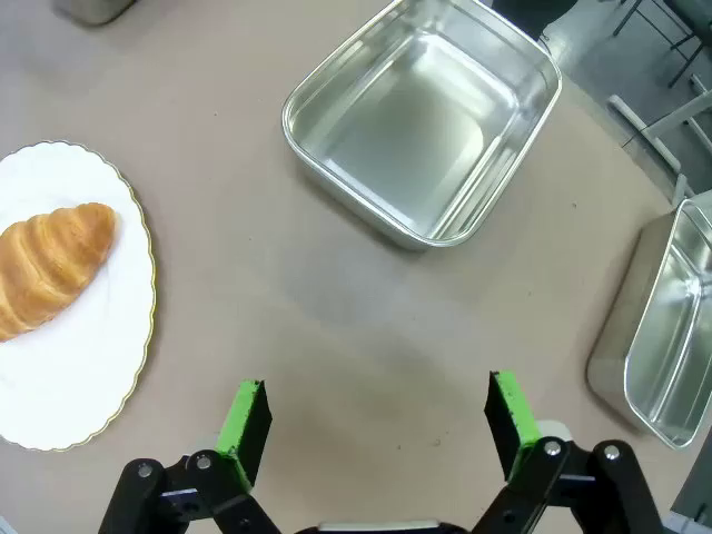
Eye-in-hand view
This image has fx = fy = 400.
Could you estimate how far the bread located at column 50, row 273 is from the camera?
7.4 in or so.
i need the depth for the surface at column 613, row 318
That's 10.2 in.
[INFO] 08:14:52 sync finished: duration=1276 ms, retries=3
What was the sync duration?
1276 ms
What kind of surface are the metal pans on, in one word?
Table
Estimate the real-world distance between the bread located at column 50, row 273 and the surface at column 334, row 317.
Estimated: 7.0 in.
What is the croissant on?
The croissant is on a white plate.
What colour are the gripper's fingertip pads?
The pads are bright green.
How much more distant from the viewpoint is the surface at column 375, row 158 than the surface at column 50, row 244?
Looks like 2.8 in.
